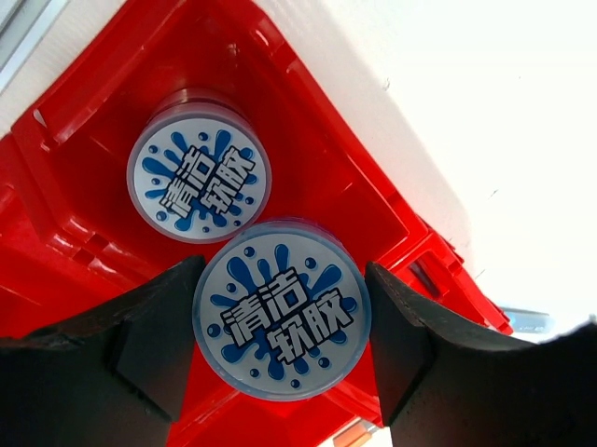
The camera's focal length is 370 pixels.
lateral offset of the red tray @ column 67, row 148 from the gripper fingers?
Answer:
Left by 104 millimetres
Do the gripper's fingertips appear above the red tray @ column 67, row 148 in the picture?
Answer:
No
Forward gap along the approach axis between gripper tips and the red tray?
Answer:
55 millimetres
